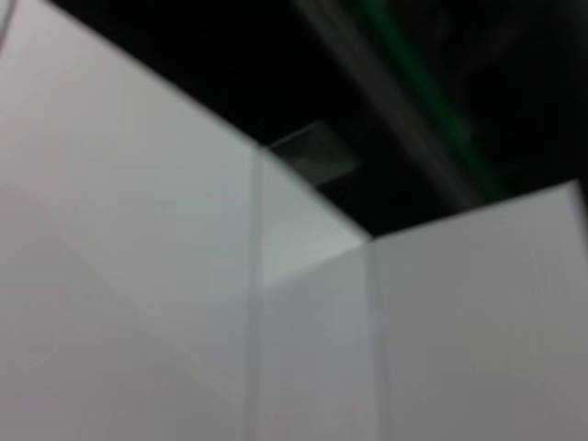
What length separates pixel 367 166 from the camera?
3.359 meters

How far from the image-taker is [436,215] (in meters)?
3.778

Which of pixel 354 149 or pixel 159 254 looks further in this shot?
pixel 354 149

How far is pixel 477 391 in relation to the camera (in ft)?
3.212

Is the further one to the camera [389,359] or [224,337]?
[389,359]

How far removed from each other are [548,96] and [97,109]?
10.950 ft

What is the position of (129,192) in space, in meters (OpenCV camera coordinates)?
(-0.171, -0.034, 0.606)

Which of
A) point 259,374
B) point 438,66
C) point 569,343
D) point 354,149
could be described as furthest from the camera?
point 354,149

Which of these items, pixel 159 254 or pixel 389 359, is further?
pixel 389 359

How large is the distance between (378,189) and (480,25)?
3.778 feet

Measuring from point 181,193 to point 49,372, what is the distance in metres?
0.266

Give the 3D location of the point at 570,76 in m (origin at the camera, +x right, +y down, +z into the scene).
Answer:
(1.614, -0.844, 3.234)

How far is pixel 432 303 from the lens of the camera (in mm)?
1076

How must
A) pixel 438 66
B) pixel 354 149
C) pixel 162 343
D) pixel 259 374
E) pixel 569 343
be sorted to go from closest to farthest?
pixel 162 343, pixel 259 374, pixel 569 343, pixel 438 66, pixel 354 149

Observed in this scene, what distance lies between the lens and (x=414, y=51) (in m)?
2.547

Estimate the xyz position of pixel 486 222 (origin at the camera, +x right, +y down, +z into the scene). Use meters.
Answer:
(0.383, -0.002, 1.088)

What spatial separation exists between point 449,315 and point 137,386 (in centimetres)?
67.6

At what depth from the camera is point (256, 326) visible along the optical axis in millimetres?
720

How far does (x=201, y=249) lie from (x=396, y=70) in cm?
208.0

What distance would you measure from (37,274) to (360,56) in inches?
82.48

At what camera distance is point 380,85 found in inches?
108.57

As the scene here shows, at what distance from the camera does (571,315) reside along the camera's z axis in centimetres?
95.8

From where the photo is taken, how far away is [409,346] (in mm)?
1062
